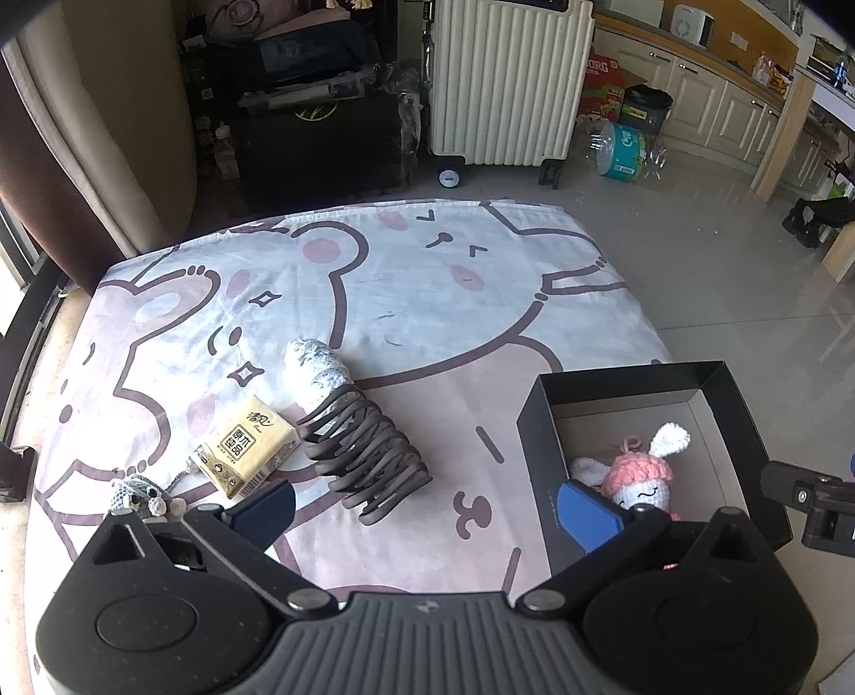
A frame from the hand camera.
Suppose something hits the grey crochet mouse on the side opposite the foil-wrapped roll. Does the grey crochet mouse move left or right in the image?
right

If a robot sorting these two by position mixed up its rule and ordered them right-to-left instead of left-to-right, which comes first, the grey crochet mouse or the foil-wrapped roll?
the foil-wrapped roll

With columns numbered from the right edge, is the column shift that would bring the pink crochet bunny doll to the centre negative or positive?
positive

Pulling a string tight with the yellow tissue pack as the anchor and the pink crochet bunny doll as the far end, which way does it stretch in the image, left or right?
right

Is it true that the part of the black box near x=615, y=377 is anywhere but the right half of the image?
no

